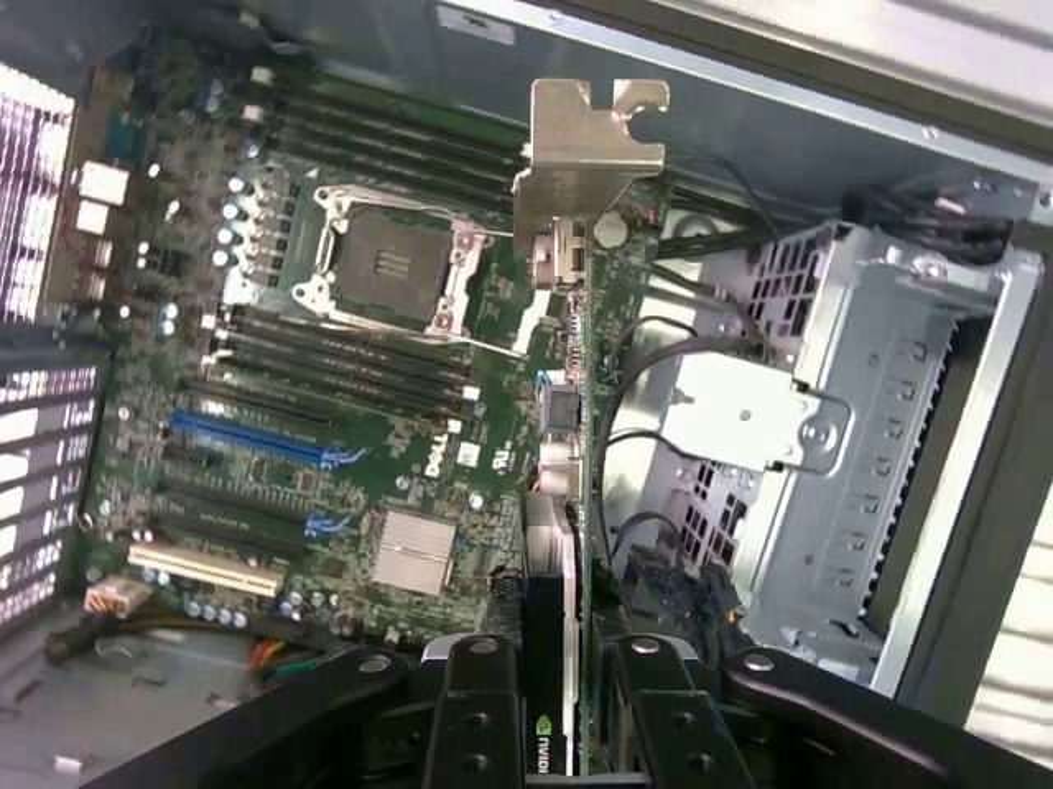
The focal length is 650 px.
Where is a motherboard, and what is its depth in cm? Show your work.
Position in the image: (341, 354)
Edges: (262, 617), (404, 97)
Size in the image = √((404 − 262)² + (617 − 97)²) = 539 px
Real size ≈ 31.1 cm
Depth = focal length × real size ÷ size in the image = 650 × 31.1 ÷ 539 = 37.5 cm
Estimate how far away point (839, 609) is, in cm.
31.4
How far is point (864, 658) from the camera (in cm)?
27.4
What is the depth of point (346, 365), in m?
0.37
